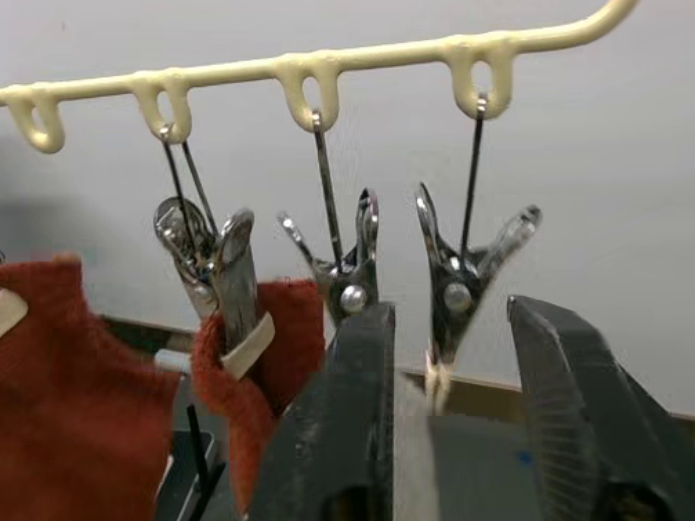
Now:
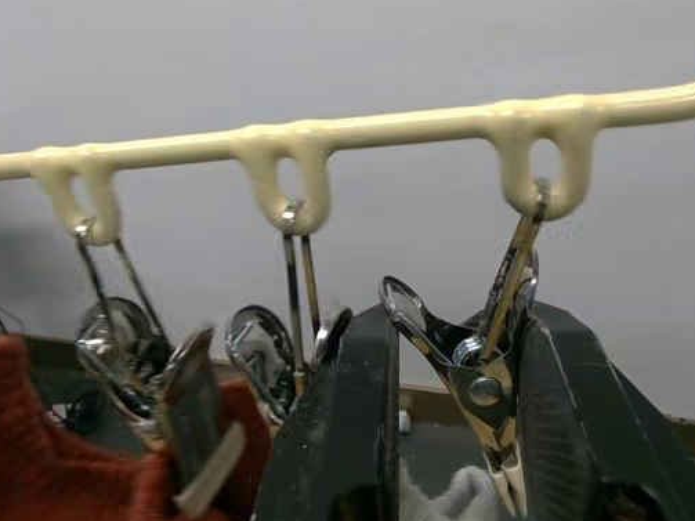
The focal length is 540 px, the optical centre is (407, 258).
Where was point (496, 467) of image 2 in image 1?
[441, 360]
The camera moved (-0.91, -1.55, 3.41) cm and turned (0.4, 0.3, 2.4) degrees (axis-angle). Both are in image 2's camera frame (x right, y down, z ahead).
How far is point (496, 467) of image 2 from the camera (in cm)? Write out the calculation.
Same point in image 1: (441, 360)
Lens distortion: small
With the camera's turn undone = (441, 360) rotated by (-0.4, -0.3, -2.4) degrees = (443, 362)
Parallax in y = 362 − 467 = -105 px
Pixels from centre = 362 − 258 = 104 px
Depth = (focal length × move down − pixels from centre × move ahead) / parallax = (540 × (-1.55) − 104 × 3.41) / (-105) = (-837 − 354.64) / (-105) = -1191.64 / (-105) = 11.3 cm
